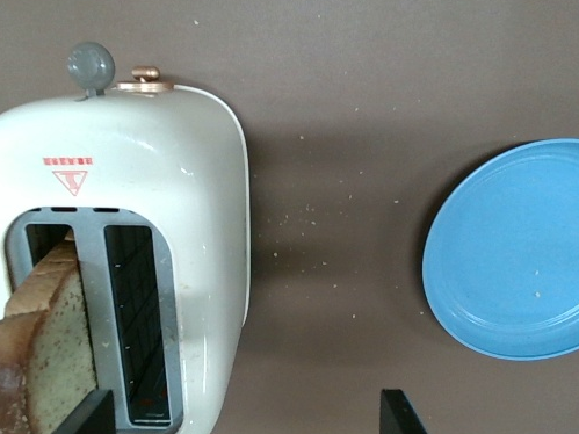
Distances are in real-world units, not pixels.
**Tell me how far it is between pixel [390, 378] and pixel [272, 207]. Tell me briefly.**
Looks like 211 millimeters.

**Tell me how far it is between pixel [287, 81] and pixel [385, 376]. Tell me briefly.**
Looks like 293 millimeters.

**Tell me how far it is between pixel [228, 416] and pixel [421, 359]. Tell me briefly.**
Looks like 205 millimeters.

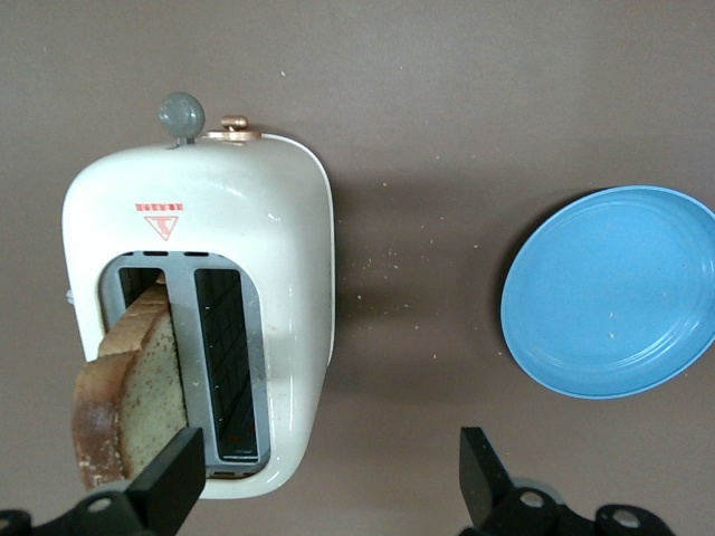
**Tell me how far it is between pixel [169, 490] and pixel [479, 279]. Tell me briefly.**
Looks like 321 millimeters.

**Tell me how far it is between pixel [677, 306] and pixel [370, 143]. Tell me briefly.**
Looks like 314 millimeters.

**Tell me how far it is between pixel [585, 366] and pixel [396, 79]. Tell me briefly.**
Looks like 315 millimeters.

